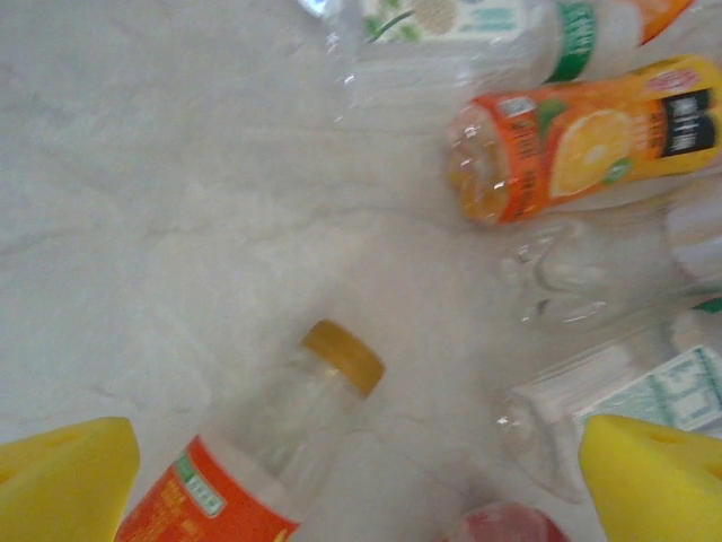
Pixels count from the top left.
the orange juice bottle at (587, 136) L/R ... right
